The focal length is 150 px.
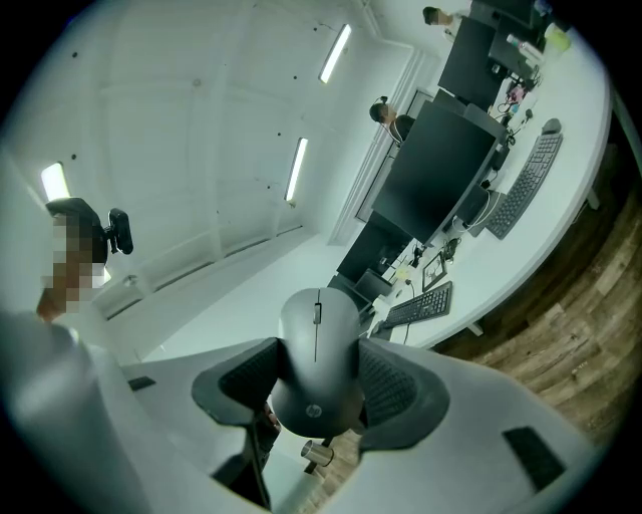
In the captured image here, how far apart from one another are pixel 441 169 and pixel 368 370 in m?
0.702

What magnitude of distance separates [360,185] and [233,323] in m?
3.854

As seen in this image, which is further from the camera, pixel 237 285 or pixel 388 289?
pixel 237 285

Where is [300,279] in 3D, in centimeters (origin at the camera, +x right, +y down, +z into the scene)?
(-40.6, 37.7, 294.7)

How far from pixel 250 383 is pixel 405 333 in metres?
0.674

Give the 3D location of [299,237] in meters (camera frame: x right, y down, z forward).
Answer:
(-0.600, -0.643, 4.134)

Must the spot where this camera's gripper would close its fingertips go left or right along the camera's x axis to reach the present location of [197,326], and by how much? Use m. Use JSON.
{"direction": "left", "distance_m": 1.774}

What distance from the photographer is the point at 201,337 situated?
1621 mm

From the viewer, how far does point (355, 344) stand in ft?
0.335

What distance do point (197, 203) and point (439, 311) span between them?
2.982 meters

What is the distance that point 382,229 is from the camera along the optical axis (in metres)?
1.212

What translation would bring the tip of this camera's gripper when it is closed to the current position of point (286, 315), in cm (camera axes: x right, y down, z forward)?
(-1.9, -1.2, 0.2)

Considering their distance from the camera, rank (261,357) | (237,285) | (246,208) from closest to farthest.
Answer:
(261,357)
(237,285)
(246,208)

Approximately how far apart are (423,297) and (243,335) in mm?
2192

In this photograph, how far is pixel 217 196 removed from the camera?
7.140 feet

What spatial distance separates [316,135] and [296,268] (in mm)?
3091

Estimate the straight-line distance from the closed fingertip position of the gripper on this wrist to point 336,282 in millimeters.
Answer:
967

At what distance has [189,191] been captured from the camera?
1.687m

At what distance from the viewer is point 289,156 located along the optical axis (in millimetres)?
2833

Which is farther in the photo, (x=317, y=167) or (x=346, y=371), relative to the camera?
(x=317, y=167)

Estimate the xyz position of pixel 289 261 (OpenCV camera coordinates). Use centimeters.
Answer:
(-69.8, 2.2, 328.6)

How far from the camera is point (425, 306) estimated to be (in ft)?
1.689

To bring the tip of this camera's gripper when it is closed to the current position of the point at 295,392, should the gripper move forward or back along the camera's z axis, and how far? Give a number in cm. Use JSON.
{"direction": "back", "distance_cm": 2.0}

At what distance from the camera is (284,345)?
0.100 meters

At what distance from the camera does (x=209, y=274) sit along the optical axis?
245.7cm

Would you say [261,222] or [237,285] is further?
[261,222]

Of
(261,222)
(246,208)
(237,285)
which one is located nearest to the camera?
(237,285)
